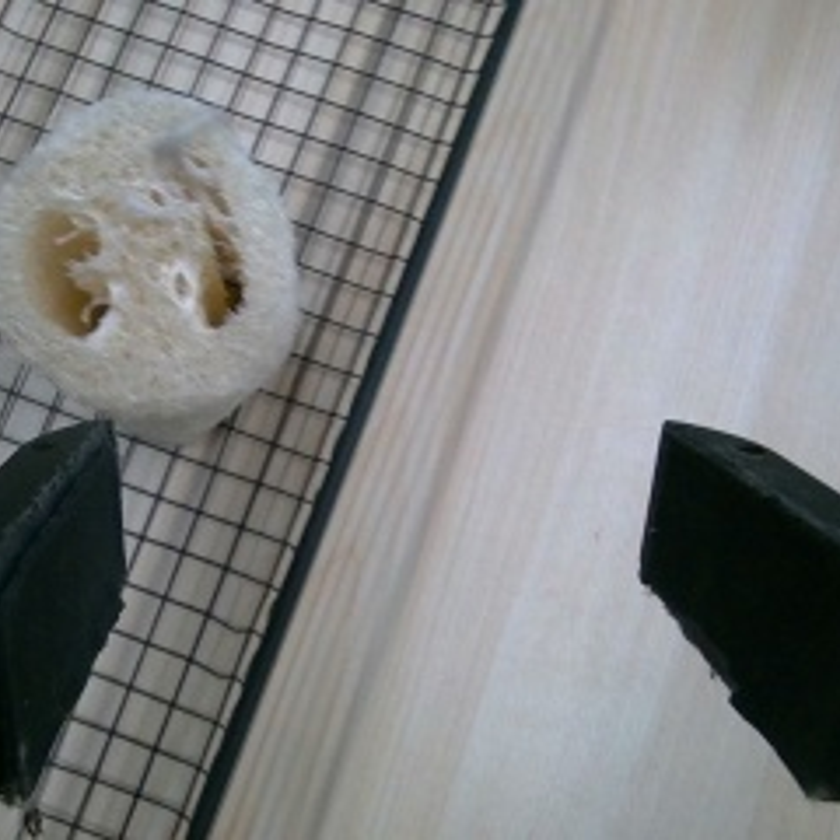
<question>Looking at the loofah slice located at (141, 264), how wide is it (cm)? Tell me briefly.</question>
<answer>The real-world width of the loofah slice located at (141, 264) is close to 6.2 centimetres.</answer>
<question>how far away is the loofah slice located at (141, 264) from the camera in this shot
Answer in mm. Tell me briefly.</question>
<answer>The camera is separated from the loofah slice located at (141, 264) by 146 millimetres.</answer>
